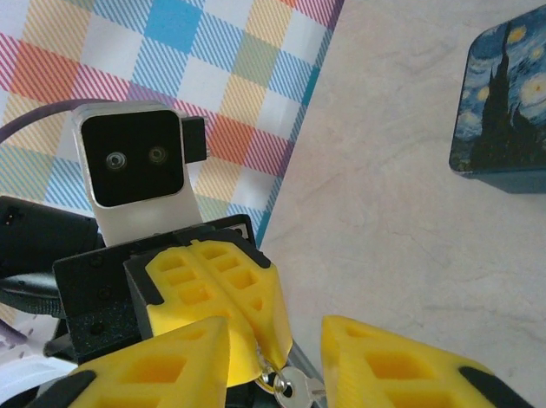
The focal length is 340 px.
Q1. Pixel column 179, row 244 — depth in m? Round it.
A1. Around 0.16 m.

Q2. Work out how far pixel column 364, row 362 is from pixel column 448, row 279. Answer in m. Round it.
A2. Around 0.33 m.

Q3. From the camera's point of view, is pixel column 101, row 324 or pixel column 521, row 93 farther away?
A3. Pixel column 521, row 93 is further away.

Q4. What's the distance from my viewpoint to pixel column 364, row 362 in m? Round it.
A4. It's roughly 0.07 m from the lens.

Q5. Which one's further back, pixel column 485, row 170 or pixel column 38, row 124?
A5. It's pixel column 38, row 124.

